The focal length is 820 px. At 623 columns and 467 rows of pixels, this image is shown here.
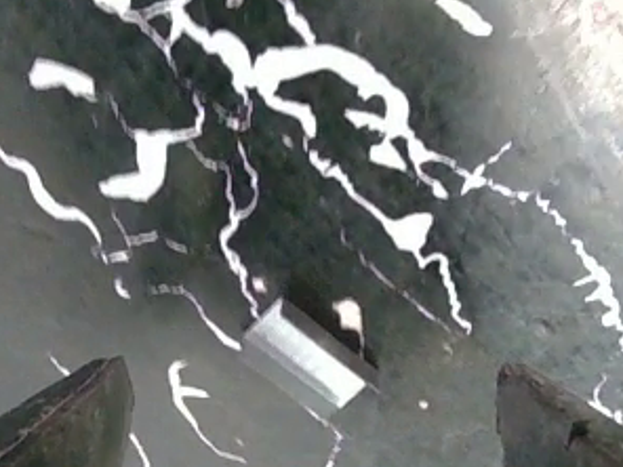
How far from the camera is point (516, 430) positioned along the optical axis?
0.129 m

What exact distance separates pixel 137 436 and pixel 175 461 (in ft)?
0.033

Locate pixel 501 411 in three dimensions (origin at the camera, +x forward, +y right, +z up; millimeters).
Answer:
(139, 33, -30)

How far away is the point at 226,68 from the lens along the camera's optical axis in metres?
0.142

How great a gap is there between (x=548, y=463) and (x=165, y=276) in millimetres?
81

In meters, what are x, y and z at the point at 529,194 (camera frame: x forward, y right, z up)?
(0.149, 0.039, 0.007)

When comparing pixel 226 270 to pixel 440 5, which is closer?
pixel 440 5

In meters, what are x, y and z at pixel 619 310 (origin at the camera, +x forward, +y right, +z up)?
(0.158, 0.060, -0.015)

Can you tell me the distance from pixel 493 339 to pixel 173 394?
6.6cm

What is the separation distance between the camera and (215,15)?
0.138 metres

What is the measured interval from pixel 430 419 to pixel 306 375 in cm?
2.8

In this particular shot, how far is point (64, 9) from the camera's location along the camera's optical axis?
0.139m

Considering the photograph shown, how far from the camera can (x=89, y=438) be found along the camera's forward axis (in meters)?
0.120

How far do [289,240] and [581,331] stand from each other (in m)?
0.060

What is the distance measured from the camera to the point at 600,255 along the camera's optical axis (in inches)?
6.03

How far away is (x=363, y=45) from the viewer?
139mm

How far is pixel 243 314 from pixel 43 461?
0.215 ft

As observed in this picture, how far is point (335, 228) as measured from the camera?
0.153 metres

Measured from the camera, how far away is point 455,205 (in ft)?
0.493
